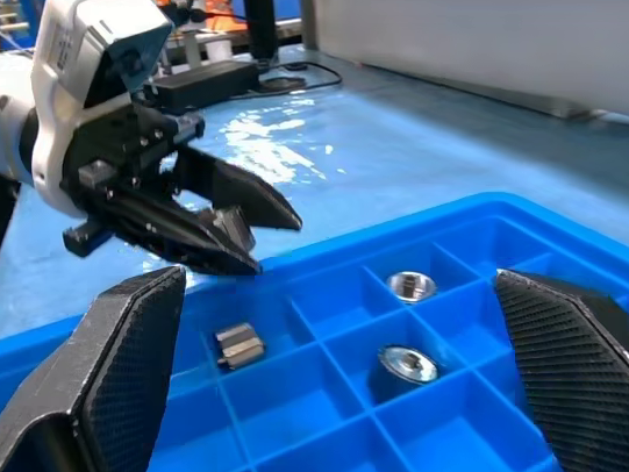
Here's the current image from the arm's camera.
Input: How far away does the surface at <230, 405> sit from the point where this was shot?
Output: around 209 mm
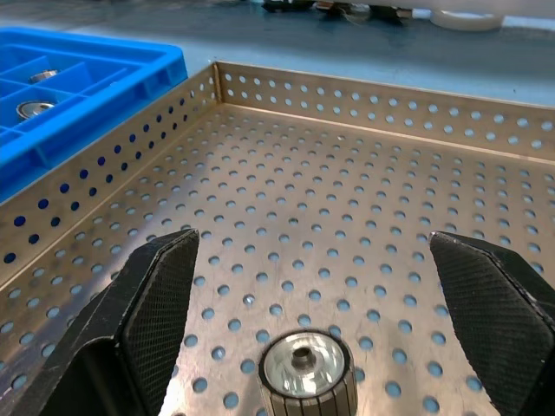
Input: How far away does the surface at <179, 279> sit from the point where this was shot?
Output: around 85 mm
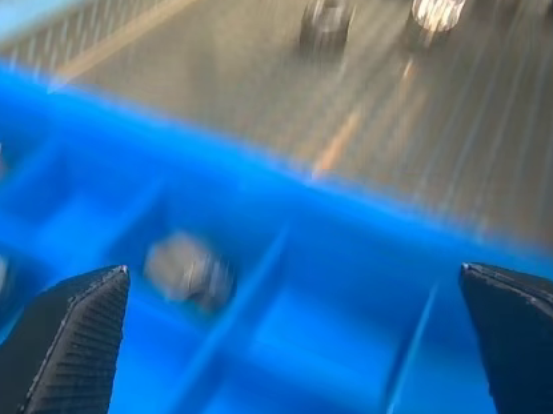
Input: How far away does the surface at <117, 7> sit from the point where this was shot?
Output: around 387 mm
